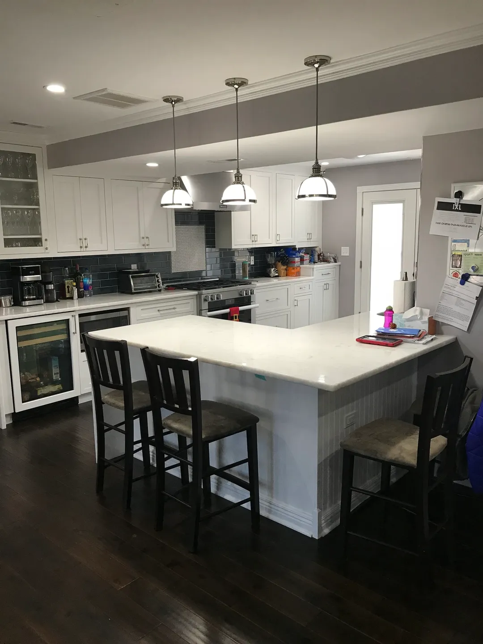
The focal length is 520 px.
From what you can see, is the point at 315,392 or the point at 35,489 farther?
the point at 35,489

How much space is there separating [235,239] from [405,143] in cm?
302

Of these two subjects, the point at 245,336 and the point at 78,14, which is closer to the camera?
the point at 78,14

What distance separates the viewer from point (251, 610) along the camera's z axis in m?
2.13

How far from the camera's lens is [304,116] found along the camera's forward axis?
2.91 metres

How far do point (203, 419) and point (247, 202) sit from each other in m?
1.36

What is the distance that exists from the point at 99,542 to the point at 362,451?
1.43 metres

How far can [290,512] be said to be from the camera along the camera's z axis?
2744 mm

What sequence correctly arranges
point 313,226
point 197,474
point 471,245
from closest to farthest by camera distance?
1. point 197,474
2. point 471,245
3. point 313,226

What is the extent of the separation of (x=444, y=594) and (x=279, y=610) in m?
0.72

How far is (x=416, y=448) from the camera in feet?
7.68

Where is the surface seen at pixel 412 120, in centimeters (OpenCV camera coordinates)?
(91, -107, 275)

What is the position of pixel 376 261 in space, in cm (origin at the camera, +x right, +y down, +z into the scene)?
(178, -80, 683)

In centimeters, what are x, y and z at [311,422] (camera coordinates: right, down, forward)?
(35, 50, 259)

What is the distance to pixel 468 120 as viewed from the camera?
2.73 meters

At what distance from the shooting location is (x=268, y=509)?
2.86 metres

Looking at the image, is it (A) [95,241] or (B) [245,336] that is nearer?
(B) [245,336]

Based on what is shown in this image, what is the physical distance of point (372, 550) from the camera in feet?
8.30

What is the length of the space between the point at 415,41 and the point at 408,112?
12.6 inches

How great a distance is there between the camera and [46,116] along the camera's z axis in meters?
3.81

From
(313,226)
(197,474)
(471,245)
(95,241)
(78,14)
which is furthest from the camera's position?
(313,226)

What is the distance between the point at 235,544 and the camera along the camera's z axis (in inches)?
103

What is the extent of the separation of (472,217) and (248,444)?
1809 mm
